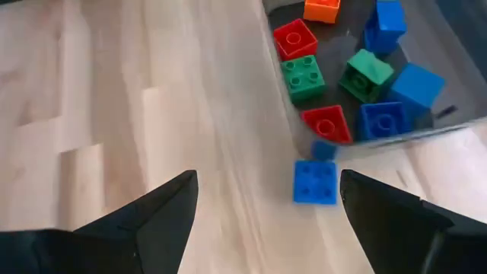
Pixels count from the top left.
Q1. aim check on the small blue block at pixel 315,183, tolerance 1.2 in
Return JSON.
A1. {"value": false}

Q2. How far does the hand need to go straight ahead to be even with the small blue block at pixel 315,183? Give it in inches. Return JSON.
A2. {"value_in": 2.7}

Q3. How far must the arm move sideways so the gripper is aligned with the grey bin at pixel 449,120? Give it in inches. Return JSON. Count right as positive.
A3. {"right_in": 6.5}

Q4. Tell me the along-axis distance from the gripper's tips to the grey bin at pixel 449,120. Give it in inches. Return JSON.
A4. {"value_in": 4.3}

